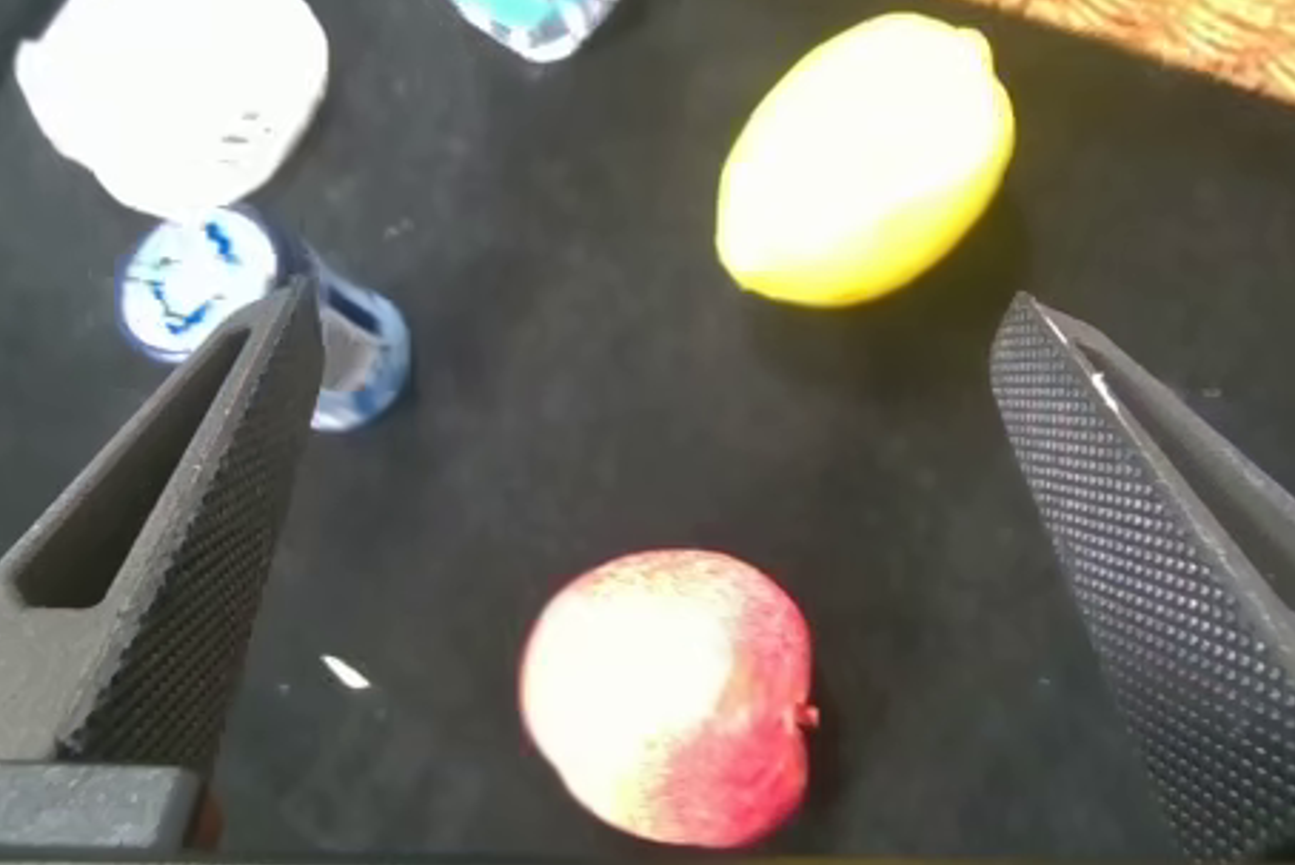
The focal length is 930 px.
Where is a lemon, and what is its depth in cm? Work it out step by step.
Location: (868, 155)
Edge pixels: (743, 286), (985, 44)
Apparent size = sqrt((985 - 743)**2 + (286 - 44)**2) = 342 px
Physical size ~ 8.5 cm
Distance = focal length * physical size / apparent size = 930 * 8.5 / 342 = 23.1 cm
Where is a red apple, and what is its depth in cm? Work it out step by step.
Location: (666, 655)
Edge pixels: (520, 699), (805, 699)
Apparent size = 805 - 520 = 285 px
Physical size ~ 6.7 cm
Distance = focal length * physical size / apparent size = 930 * 6.7 / 285 = 21.9 cm
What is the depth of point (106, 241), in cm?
35.9
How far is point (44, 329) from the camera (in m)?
0.36
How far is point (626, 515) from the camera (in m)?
0.28
